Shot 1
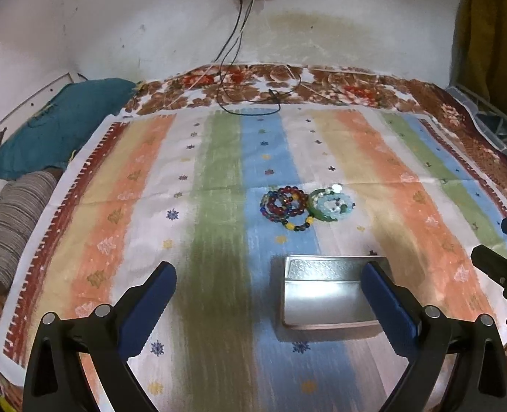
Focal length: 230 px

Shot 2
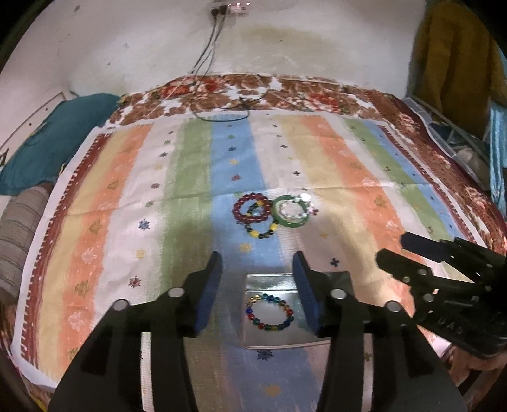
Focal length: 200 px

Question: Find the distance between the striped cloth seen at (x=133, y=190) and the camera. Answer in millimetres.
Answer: Approximately 389 mm.

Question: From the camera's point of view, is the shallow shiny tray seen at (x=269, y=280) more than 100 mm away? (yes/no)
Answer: yes

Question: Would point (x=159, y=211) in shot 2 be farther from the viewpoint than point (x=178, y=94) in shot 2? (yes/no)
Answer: no

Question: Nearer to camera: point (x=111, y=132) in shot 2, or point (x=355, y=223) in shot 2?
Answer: That's point (x=355, y=223) in shot 2.

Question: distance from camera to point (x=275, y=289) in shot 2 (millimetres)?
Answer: Depth: 270 mm.

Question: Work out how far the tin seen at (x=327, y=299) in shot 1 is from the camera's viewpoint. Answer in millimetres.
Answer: Roughly 286 mm from the viewpoint.

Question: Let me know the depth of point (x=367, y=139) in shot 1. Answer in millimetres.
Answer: Approximately 591 mm.

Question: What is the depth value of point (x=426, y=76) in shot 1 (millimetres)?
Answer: About 848 mm.

